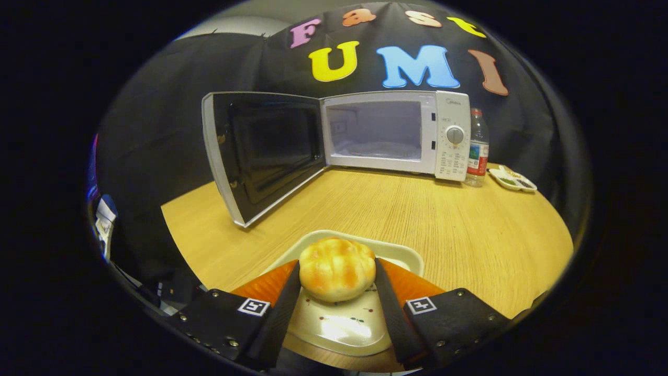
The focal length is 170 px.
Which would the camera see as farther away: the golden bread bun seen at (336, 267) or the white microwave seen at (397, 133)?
It's the white microwave.

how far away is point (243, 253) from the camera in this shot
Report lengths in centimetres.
I'd say 20.9 centimetres.

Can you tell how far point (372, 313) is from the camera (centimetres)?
It's 10.7 centimetres away.

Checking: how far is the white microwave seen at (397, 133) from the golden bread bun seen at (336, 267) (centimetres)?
Best guess: 40.5 centimetres.

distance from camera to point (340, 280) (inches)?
It's 4.2 inches away.

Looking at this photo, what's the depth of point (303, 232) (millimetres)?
Close to 253 millimetres.

